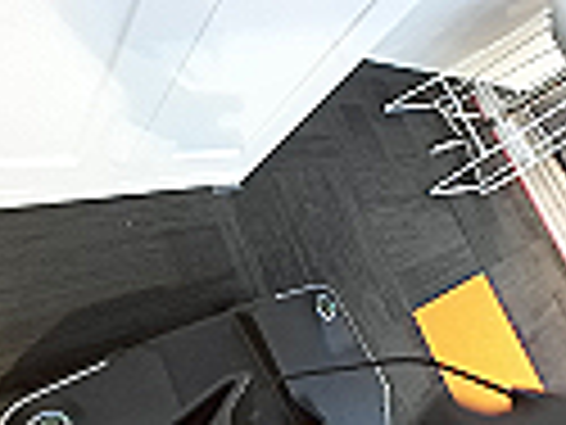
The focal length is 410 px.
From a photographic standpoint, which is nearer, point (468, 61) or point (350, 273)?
point (350, 273)

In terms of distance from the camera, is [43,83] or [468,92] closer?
[43,83]

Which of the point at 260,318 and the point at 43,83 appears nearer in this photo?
the point at 43,83

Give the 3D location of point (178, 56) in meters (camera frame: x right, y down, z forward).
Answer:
(-0.167, -0.252, 0.672)

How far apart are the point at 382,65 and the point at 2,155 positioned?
1924 mm

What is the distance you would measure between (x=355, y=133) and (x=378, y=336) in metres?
0.875

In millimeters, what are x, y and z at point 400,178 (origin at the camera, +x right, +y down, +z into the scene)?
(529, -152, 1804)

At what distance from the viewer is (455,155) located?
220.5 centimetres

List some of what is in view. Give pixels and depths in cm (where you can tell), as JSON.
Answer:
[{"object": "dark carpet", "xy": [301, 228], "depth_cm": 134.2}, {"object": "white wire rack", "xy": [504, 128]}]

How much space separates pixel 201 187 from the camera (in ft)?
3.904

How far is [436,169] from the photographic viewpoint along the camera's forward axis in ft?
6.643

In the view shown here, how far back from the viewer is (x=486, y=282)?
5.939 ft

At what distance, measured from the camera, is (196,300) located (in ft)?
3.380

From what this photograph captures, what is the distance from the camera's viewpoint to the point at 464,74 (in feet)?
8.167

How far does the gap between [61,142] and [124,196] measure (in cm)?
29.8

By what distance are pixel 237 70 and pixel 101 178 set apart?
1.349 feet

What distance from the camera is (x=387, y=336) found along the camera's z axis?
1.343 metres

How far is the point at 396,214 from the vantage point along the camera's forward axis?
1.664 meters
